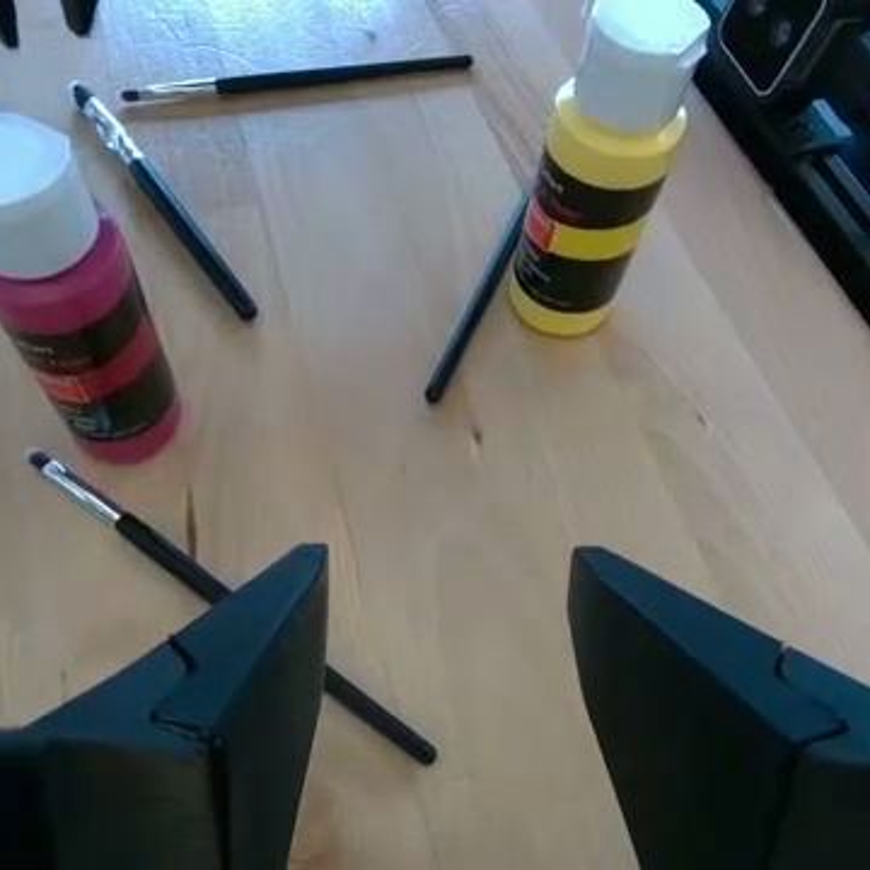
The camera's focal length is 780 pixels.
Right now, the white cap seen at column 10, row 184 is 11 cm from the gripper tips.
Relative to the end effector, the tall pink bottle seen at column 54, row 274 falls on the left.
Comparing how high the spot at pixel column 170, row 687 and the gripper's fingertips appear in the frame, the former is lower.
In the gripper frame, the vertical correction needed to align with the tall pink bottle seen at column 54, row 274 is 3 cm up.
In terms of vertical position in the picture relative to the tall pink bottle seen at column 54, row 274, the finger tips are further down.
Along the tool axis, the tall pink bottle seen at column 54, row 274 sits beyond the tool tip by 7 cm.
